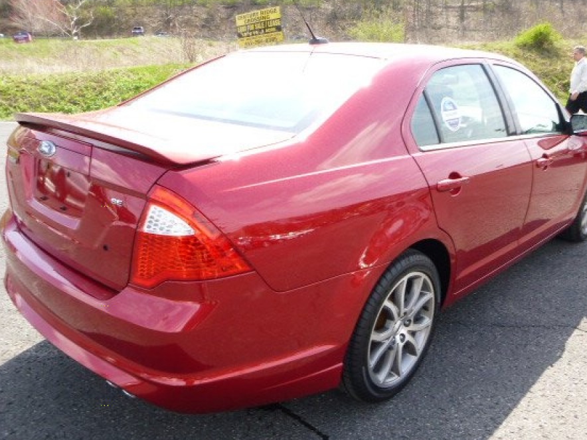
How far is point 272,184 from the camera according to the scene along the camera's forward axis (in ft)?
5.72

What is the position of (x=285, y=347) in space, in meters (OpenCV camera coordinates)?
(-0.03, 0.46, 1.83)

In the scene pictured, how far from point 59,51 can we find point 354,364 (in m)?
36.4

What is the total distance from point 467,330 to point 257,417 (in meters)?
1.44

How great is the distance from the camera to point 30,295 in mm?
2125

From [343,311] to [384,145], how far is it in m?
0.73

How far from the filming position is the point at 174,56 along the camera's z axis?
1205 inches

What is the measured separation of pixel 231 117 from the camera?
7.55ft

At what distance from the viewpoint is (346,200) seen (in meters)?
1.91

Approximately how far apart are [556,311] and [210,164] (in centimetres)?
262

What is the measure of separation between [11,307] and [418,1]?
62165mm

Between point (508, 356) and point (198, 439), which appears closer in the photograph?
point (198, 439)

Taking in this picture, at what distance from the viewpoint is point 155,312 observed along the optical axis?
163 cm

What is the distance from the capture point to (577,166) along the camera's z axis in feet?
12.3

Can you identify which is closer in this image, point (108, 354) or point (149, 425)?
point (108, 354)

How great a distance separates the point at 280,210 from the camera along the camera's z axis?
1.72m

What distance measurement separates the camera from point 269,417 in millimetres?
2222

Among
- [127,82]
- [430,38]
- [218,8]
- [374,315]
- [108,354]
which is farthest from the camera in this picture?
[218,8]

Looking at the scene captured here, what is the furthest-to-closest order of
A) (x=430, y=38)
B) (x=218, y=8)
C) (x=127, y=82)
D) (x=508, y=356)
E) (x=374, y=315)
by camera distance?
(x=218, y=8) > (x=430, y=38) > (x=127, y=82) > (x=508, y=356) > (x=374, y=315)

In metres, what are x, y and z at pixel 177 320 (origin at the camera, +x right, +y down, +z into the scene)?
(-0.36, 0.31, 1.60)

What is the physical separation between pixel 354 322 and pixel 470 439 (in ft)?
2.38

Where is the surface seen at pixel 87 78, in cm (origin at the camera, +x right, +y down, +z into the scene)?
(-642, -442, 1620)

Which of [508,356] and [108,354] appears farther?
[508,356]
